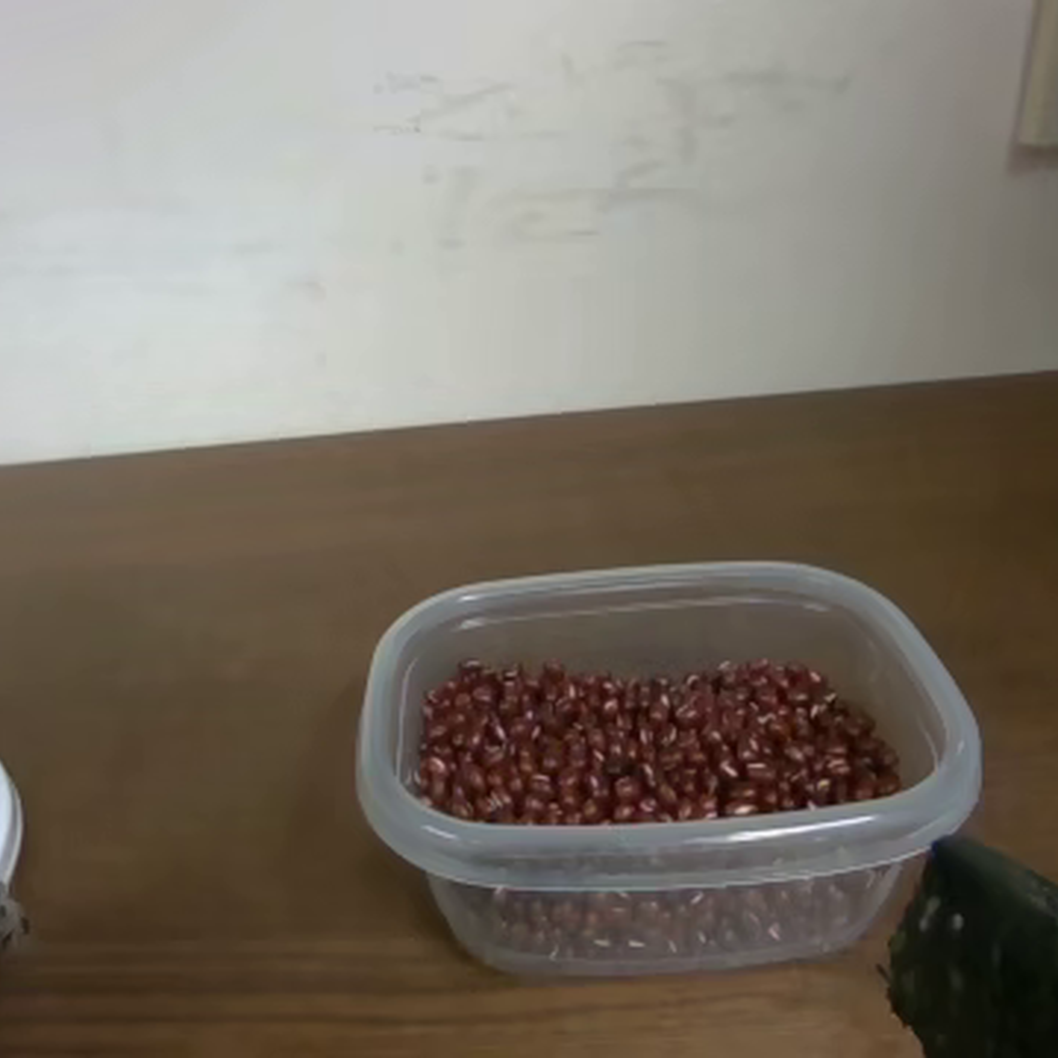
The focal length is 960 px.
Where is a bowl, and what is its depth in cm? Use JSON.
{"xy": [712, 894], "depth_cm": 23.6}
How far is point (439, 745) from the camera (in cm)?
28.6
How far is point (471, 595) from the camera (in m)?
0.31
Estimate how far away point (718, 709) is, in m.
0.29
